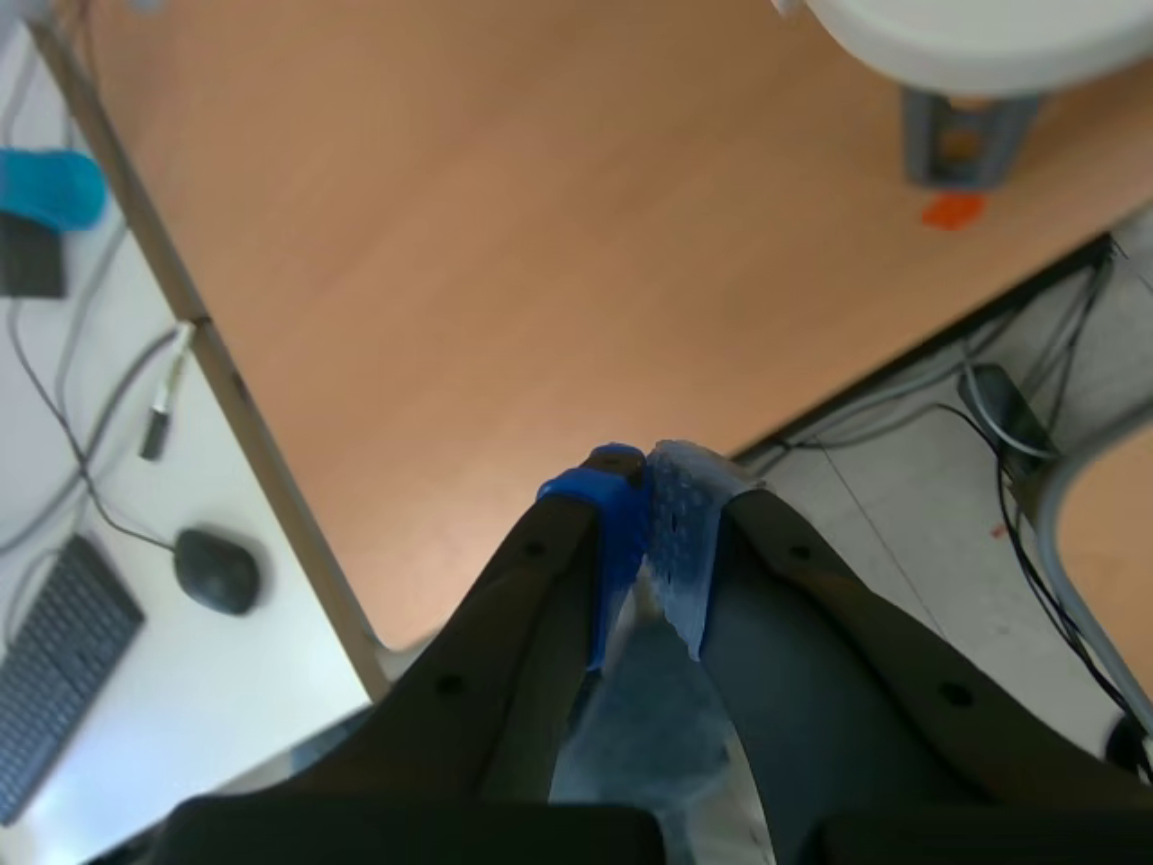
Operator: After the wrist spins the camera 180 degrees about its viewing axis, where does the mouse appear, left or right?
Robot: right
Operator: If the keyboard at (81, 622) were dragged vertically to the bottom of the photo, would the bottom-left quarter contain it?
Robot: yes
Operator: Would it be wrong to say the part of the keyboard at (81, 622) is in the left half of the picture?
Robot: no
